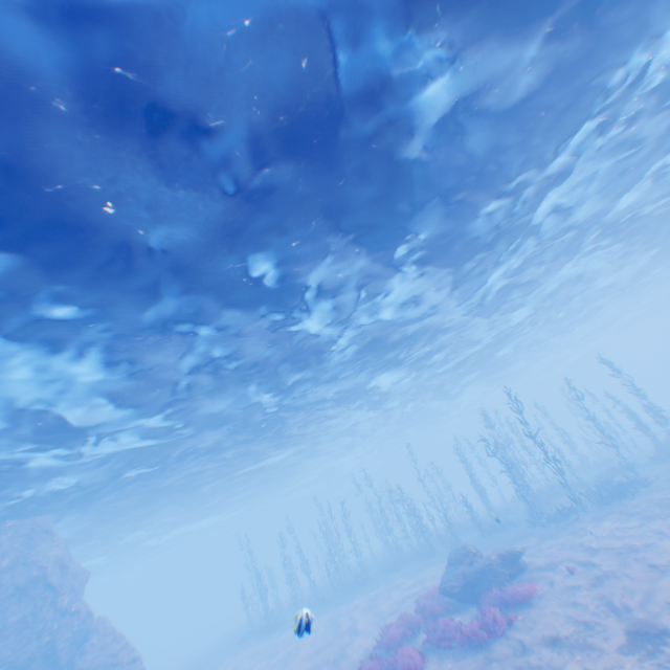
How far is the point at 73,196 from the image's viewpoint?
713cm

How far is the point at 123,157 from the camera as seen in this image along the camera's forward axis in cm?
690

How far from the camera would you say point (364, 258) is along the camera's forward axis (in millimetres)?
12797

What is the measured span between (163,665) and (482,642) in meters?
41.9

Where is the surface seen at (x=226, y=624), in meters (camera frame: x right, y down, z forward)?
(-14.13, 37.75, 43.69)

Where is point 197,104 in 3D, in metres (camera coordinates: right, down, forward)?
(-2.73, -4.58, 6.65)

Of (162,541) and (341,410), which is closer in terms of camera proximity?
(341,410)

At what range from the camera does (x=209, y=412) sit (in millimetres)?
18797

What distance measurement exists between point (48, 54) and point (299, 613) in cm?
1077

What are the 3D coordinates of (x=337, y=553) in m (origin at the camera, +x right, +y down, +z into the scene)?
(0.27, 22.42, 34.41)

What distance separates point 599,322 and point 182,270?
5038 centimetres

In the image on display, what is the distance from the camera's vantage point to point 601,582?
1118 cm

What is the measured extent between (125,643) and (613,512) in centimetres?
2703

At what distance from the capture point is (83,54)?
5.48 metres

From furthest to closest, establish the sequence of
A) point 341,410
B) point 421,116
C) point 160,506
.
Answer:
point 160,506
point 341,410
point 421,116

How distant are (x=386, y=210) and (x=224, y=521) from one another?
62.4 m

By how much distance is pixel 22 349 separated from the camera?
32.6ft

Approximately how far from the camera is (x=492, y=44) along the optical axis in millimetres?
7984

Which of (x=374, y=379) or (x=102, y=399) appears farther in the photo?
(x=374, y=379)

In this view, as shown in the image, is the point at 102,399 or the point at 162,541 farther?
the point at 162,541

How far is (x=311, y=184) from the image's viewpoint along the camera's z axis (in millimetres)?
9203

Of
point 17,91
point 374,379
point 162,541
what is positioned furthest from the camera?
point 162,541

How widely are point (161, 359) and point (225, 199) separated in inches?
292
